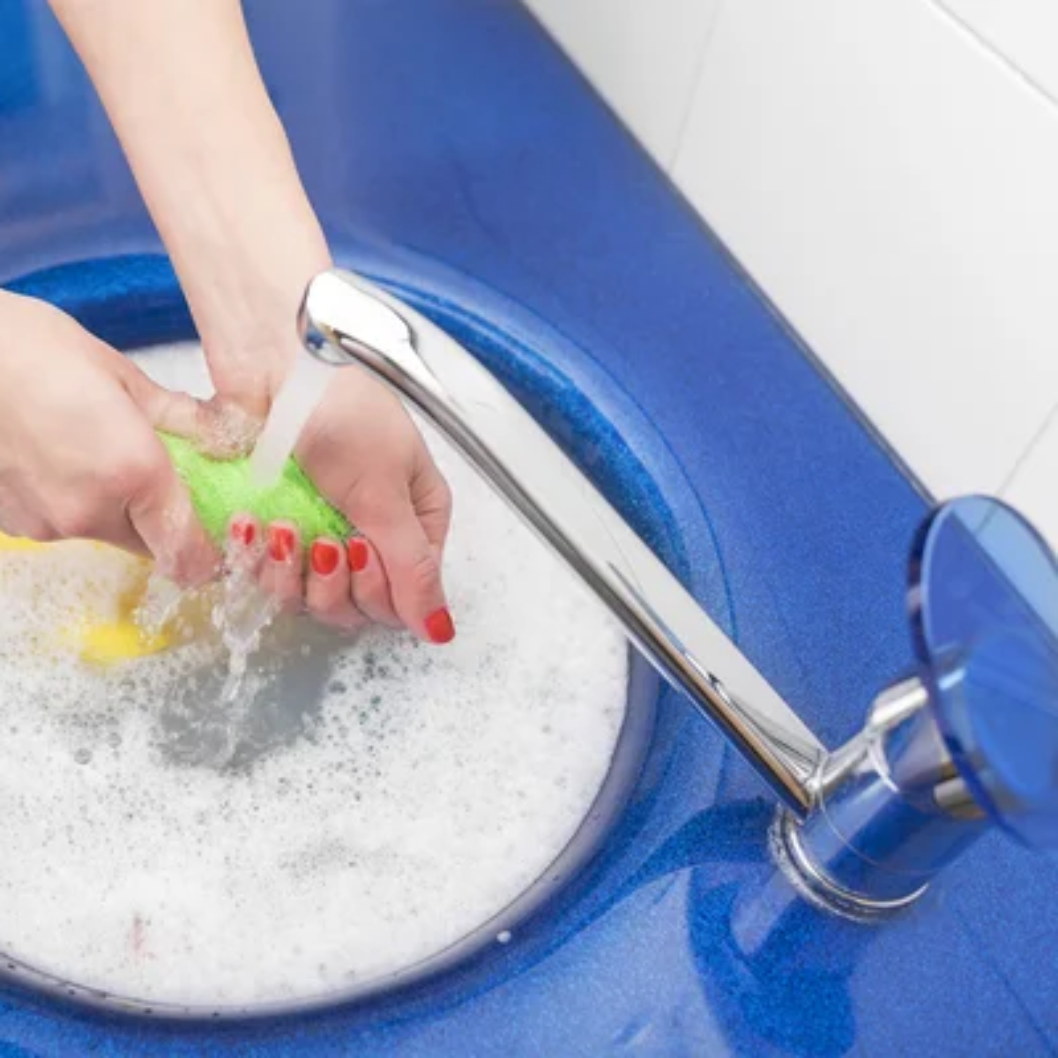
> whats closer to the camera the curved chrome pipe located at [564, 519] or the green sponge
The curved chrome pipe
> Measure longest side of the curved chrome pipe located at [564, 519]. In millimeters, please. A rough figure will do. Write numbers in words.
Two hundred twenty-six millimetres
> Find the real distance, not the image one, between the green sponge located at [249, 498] and the curved chrome pipe located at [564, 519]. In millimeters, please. A rough figure will do. Write numbers in words.
One hundred sixty-four millimetres
